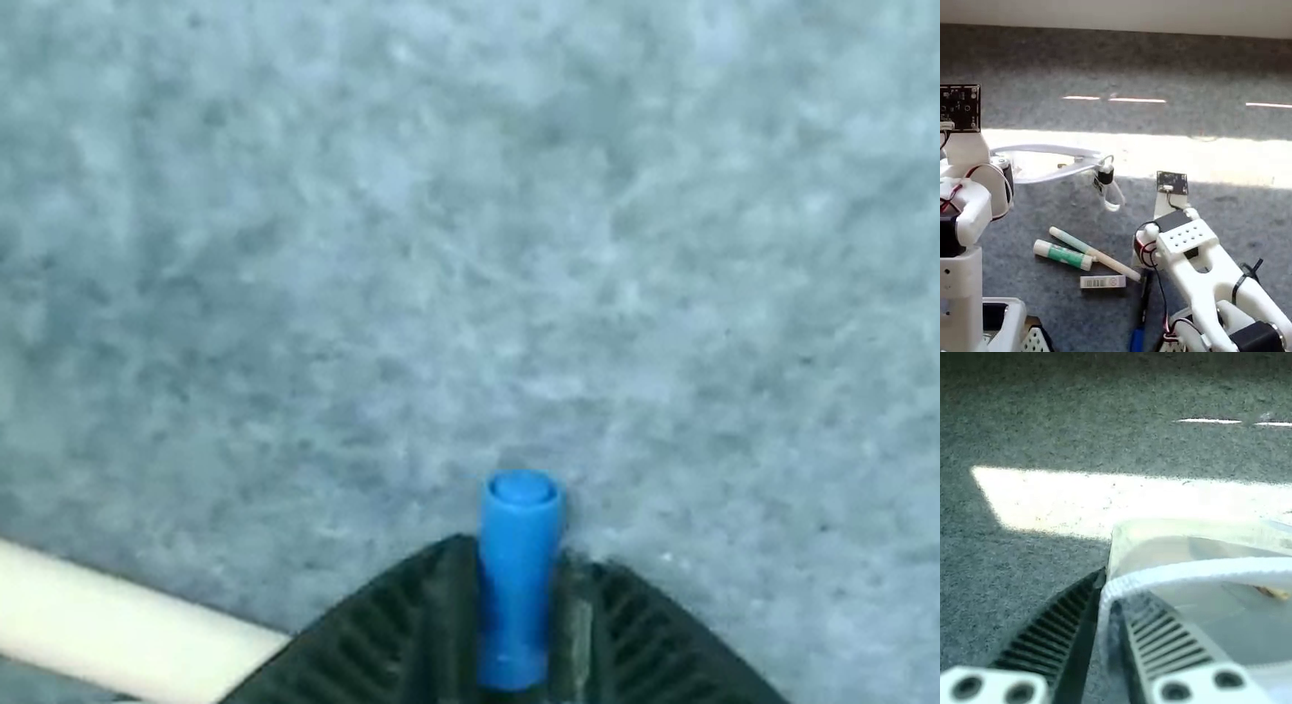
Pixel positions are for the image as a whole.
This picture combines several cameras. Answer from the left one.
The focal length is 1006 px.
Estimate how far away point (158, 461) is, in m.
0.12
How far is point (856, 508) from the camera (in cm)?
11.9
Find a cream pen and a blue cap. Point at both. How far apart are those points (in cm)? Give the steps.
Cream pen: at (34, 606), depth ≈ 11.6 cm
Blue cap: at (520, 560), depth ≈ 11.3 cm
Gap in the image plane ≈ 5.6 cm
Depth gap = 11.6 - 11.3 = 0.3 cm
Straight-line distance = √(gap in the image plane² + depth gap²) = √(5.6² + 0.3²) = 5.6 cm
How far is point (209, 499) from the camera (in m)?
0.12
